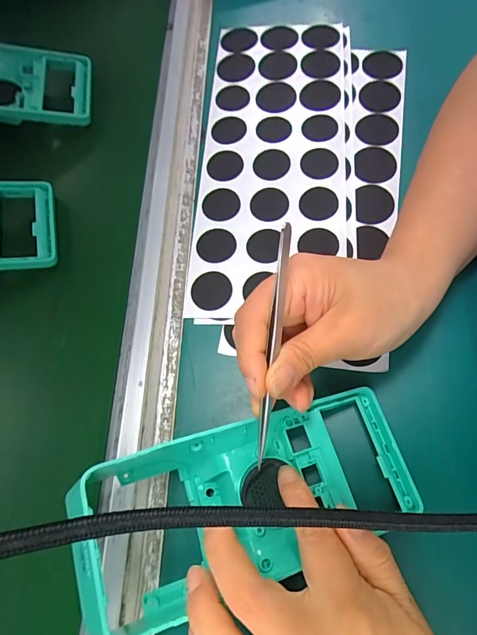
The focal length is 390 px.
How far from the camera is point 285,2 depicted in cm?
41.1

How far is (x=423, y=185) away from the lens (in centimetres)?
24.7

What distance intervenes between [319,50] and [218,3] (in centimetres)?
12.8

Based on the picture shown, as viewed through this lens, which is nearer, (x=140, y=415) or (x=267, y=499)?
(x=267, y=499)

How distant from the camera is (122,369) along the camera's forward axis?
0.288 m

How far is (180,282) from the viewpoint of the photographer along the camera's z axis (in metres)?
0.302

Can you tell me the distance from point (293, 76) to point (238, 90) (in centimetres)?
5.0

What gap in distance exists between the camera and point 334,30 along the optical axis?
0.384 meters

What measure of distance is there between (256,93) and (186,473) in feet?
1.050

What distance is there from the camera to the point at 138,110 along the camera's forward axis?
672 mm

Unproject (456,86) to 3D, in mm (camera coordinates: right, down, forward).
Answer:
(145, -151, 260)

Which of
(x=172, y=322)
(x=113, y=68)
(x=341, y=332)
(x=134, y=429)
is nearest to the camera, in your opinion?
(x=341, y=332)

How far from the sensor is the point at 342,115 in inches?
13.29

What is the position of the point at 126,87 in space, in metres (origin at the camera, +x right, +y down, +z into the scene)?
(-0.164, -0.338, 0.634)

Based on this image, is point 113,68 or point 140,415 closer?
point 140,415

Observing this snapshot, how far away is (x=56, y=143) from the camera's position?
0.397 m

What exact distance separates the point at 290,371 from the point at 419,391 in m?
0.127

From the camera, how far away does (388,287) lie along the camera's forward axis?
0.644 ft

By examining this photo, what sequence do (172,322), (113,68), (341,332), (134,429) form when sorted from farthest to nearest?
(113,68) > (172,322) > (134,429) > (341,332)

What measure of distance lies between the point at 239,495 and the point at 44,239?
0.826 feet

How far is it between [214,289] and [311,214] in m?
0.093

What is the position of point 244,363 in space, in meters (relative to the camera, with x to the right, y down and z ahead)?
(0.003, 0.023, 0.189)

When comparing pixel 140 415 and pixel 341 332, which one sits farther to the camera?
pixel 140 415
